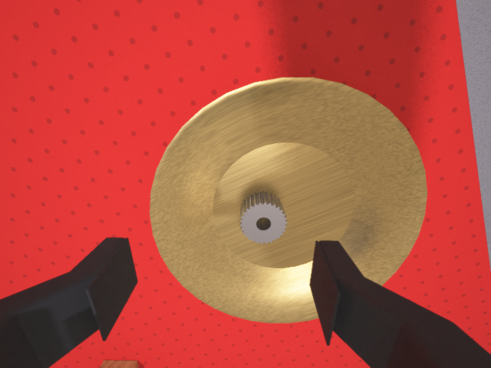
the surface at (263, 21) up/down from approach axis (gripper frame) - up 10.0cm
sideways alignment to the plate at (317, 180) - right 6.3cm
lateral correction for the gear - right 1.8cm
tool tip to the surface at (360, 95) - 12.5cm
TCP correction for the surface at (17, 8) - left 13.3cm and up 10.8cm
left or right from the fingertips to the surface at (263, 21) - right
